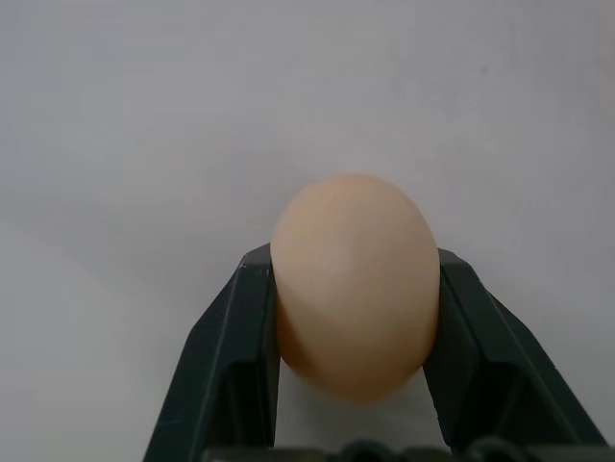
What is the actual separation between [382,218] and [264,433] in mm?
42

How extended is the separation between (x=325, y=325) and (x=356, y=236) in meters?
0.017

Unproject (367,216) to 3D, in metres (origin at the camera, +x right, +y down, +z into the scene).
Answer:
(0.011, -0.003, 0.070)

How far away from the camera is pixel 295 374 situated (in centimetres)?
7.5

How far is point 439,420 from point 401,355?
0.049 feet

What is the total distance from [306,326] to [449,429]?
0.102ft

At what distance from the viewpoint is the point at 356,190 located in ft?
0.242

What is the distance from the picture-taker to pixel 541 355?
62mm

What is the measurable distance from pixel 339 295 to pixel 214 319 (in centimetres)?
2.2

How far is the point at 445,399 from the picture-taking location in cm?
6.8

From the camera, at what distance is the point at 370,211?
7.1 cm

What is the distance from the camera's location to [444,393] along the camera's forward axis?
0.223 ft

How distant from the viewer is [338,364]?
68mm

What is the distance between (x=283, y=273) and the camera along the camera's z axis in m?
0.071

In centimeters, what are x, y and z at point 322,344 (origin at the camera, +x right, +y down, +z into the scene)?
(0.3, 2.0, 6.8)

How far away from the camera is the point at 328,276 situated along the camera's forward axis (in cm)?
6.7

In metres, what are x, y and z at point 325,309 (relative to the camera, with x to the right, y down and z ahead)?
(0.003, 0.013, 0.067)
